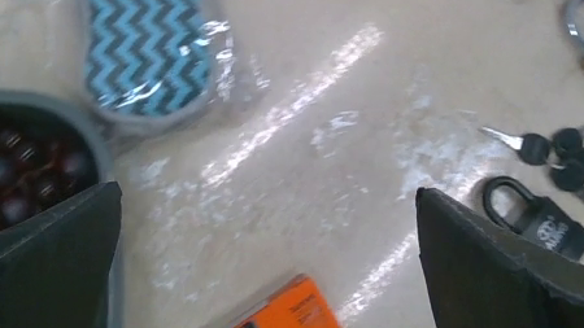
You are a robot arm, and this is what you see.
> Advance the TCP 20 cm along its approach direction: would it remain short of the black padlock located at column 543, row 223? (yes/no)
no
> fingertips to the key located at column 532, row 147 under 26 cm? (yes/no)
no
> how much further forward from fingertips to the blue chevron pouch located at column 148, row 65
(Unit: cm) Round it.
17 cm
